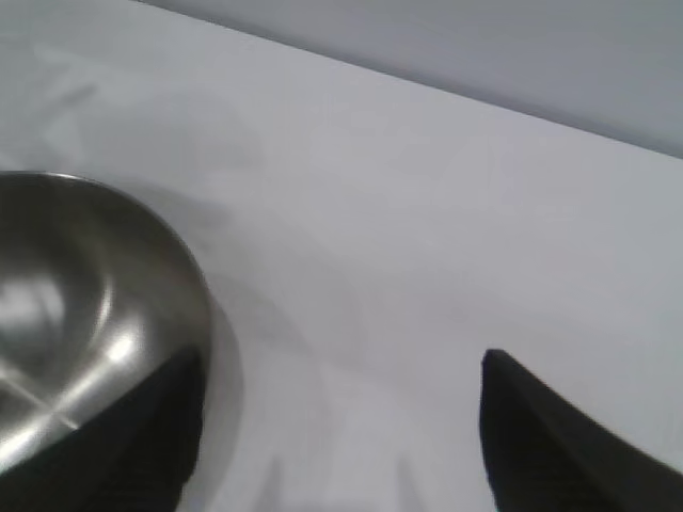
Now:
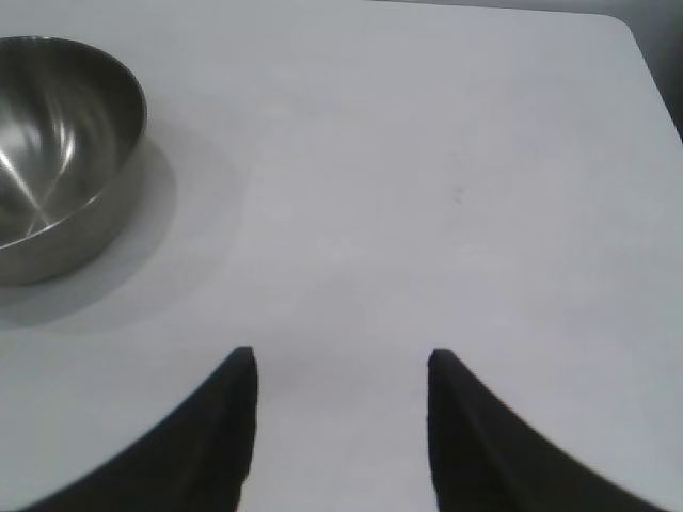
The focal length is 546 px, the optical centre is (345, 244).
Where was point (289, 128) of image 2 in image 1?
[408, 361]
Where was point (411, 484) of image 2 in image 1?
out of view
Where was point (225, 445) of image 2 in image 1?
on the gripper
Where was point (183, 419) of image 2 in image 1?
on the gripper
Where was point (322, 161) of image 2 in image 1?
[444, 440]
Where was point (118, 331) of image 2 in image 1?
out of view
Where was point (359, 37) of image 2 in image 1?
[532, 211]
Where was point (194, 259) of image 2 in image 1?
out of view
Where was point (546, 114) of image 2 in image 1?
out of view
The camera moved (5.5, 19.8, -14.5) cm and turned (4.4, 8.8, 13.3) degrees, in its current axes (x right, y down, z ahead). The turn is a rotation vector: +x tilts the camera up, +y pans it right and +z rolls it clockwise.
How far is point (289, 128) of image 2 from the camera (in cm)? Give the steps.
Same point in image 1: (408, 361)
Lens distortion: small
With the camera's turn undone = (408, 361) rotated by (-4.4, -8.8, -13.3) degrees = (355, 396)
Disparity in y = 396 − 128 = 268 px
Pixels from centre = 396 − 244 = 152 px
Depth = (focal length × move down − pixels from centre × move ahead) / disparity = (546 × 19.8 − 152 × (-14.5)) / 268 = (10810.8 − (-2204)) / 268 = 13014.8 / 268 = 48.6 cm
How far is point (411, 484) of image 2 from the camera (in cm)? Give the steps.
Same point in image 1: out of view, so can't triangulate
Depth by eye ≈ 31.0 cm
